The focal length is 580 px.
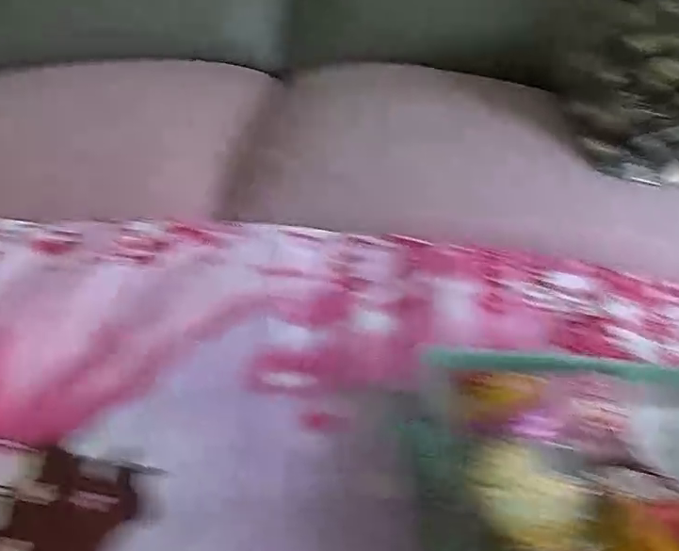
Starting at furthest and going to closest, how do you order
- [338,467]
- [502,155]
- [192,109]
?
[192,109], [502,155], [338,467]

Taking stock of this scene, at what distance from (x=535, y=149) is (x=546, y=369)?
1.220ft

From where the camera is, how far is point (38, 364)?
28.3 cm

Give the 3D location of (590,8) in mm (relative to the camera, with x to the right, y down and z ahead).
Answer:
(431, -512, 897)

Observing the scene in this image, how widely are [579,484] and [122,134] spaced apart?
22.35 inches

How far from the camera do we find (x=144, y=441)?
249mm

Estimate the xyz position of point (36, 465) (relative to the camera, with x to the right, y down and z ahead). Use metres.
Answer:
(-0.141, 0.079, 0.230)

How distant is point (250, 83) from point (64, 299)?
60.8 cm

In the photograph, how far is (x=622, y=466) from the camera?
0.223 metres

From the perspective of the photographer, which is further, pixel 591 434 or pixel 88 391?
pixel 88 391

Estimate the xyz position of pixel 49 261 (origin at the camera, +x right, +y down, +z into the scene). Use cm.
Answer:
(-19.6, -2.0, 36.4)

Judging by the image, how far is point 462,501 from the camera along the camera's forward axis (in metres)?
0.196

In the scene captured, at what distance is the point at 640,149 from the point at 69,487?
1.972ft

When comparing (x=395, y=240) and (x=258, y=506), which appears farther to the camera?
(x=395, y=240)

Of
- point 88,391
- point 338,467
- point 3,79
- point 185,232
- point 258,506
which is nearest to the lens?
point 258,506

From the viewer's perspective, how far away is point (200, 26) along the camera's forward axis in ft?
2.931

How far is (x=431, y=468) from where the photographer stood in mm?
249

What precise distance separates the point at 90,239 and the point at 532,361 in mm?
301

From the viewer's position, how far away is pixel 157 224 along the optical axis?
0.407 metres

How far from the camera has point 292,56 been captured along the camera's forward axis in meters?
0.942

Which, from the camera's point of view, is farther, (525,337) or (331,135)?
(331,135)

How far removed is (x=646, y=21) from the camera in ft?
2.071

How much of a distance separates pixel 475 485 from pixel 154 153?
48.0 cm
